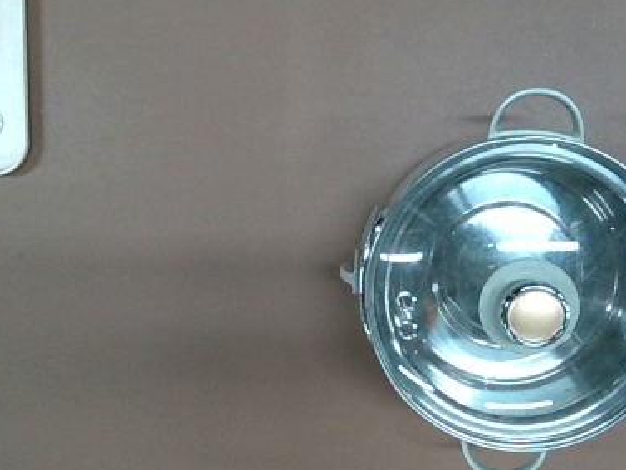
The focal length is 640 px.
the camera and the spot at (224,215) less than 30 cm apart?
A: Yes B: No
B
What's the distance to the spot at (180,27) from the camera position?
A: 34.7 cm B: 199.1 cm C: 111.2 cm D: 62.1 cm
D
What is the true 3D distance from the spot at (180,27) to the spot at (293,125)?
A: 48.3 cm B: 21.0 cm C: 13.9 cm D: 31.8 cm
C
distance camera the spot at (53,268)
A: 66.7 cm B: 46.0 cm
A
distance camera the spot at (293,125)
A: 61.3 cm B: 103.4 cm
A
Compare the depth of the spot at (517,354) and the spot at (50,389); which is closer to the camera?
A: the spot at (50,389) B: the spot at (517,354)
B
